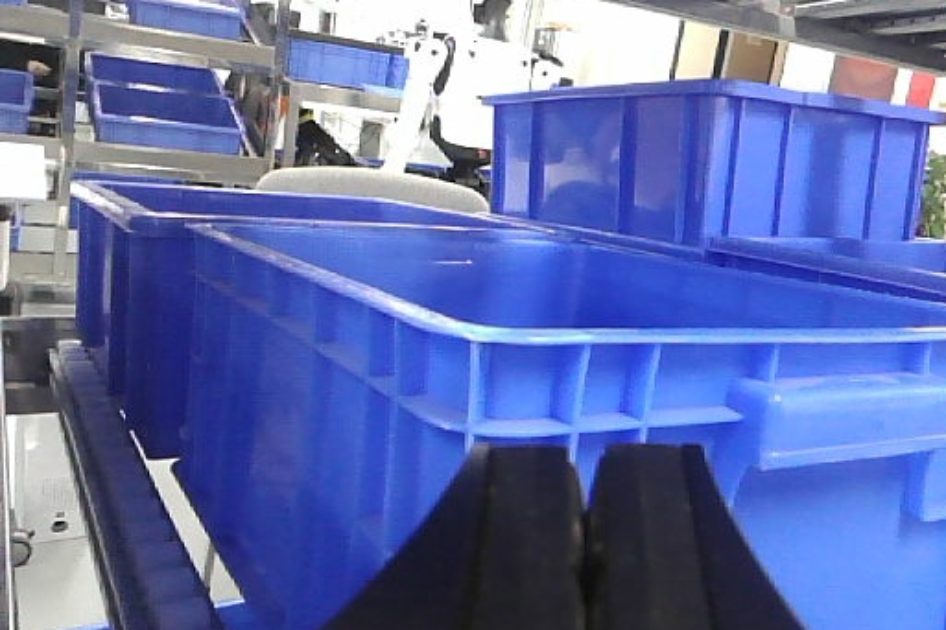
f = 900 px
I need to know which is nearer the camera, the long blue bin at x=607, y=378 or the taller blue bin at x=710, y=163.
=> the long blue bin
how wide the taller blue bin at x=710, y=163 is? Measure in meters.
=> 0.146 m
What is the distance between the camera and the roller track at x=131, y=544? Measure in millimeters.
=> 516 mm
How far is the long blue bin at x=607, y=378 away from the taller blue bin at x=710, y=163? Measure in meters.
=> 0.568 m
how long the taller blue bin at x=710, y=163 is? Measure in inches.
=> 20.1 in
